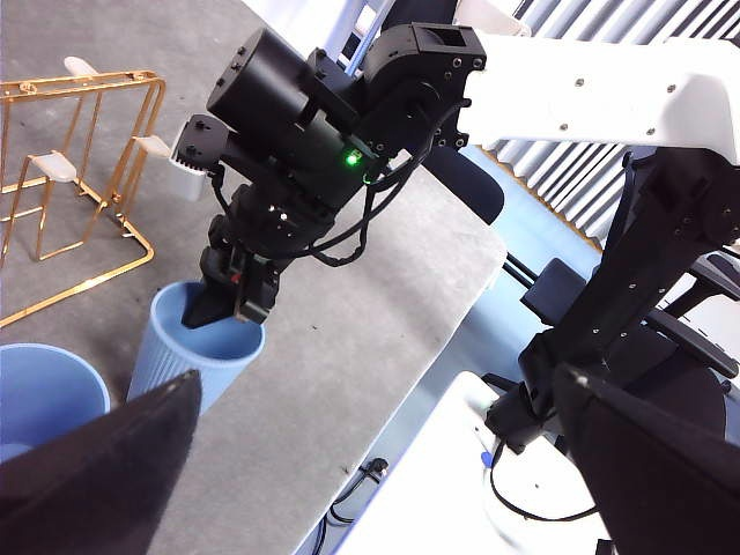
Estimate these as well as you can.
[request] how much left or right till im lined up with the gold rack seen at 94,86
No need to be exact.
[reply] 21 centimeters to the left to line up with the gold rack seen at 94,86.
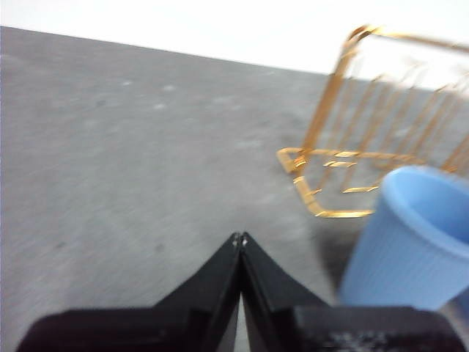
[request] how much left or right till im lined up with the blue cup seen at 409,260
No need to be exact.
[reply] 10 centimeters to the right to line up with the blue cup seen at 409,260.
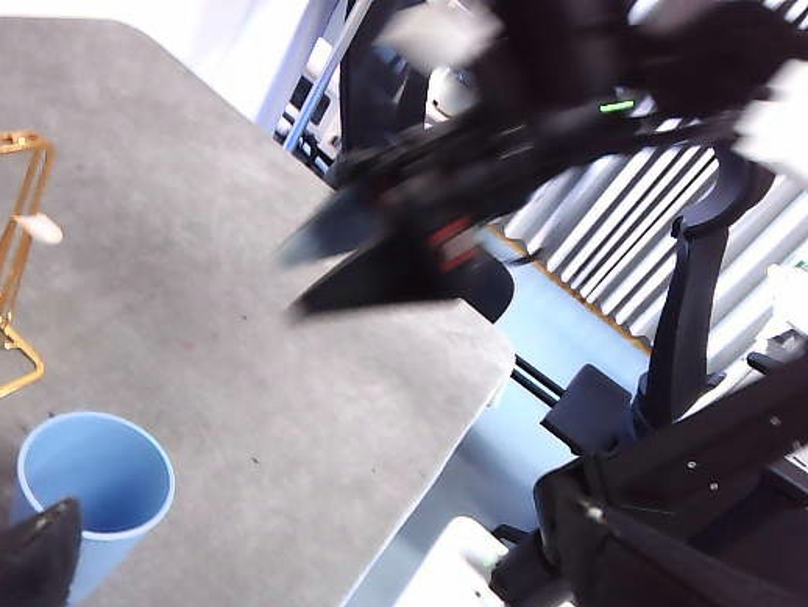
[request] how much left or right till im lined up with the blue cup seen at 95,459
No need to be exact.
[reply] 14 centimeters to the left to line up with the blue cup seen at 95,459.
